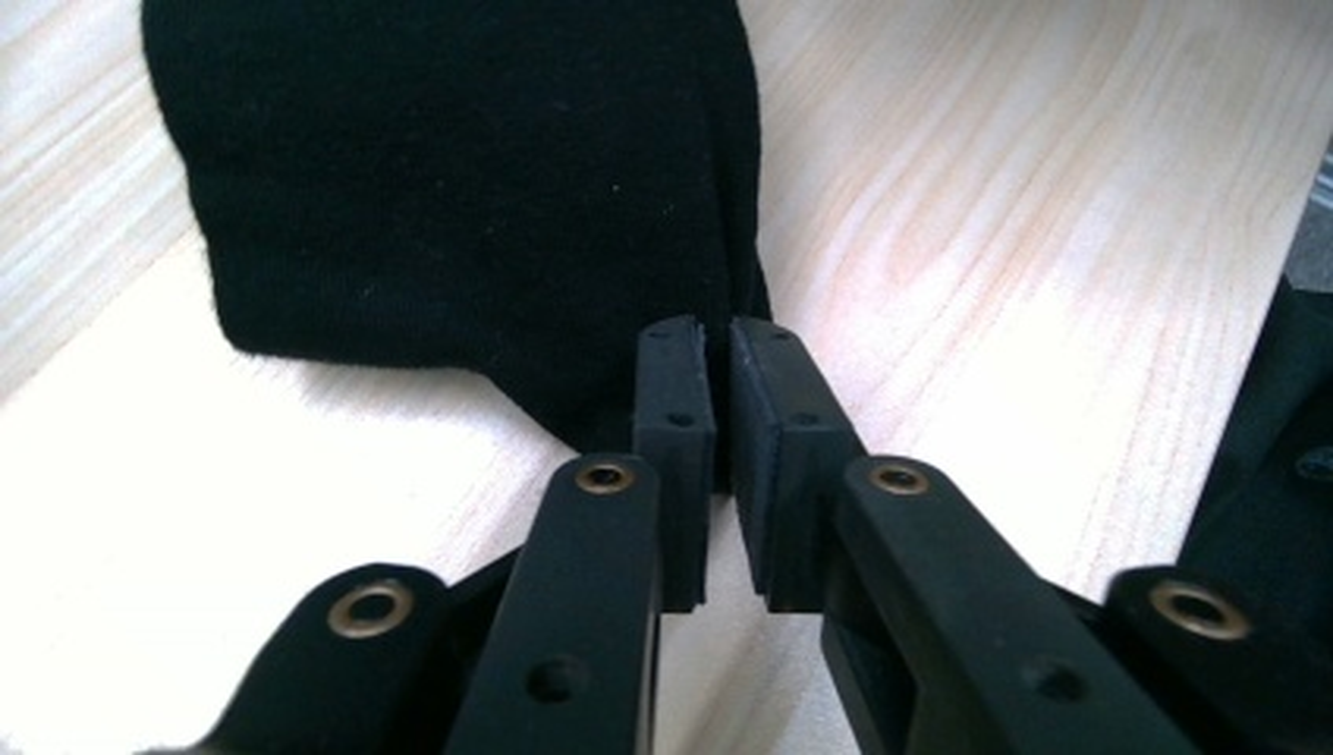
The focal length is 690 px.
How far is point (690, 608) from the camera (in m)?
0.08
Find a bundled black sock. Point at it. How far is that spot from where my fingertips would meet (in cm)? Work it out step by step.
Where the fingertips would meet: pixel (727, 390), depth: about 11.2 cm
Bundled black sock: pixel (473, 165), depth: about 9.7 cm
Ahead = object depth - fingertip depth = 9.7 - 11.2 = -1.5 cm
Right of the fingertips: about -3.7 cm
Down from the fingertips: about -3.2 cm
Total distance = sqrt(ahead^2 + right^2 + down^2) = sqrt((-1.5)^2 + (-3.7)^2 + (-3.2)^2) = 5.1 cm
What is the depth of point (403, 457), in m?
0.12
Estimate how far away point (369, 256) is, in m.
0.10
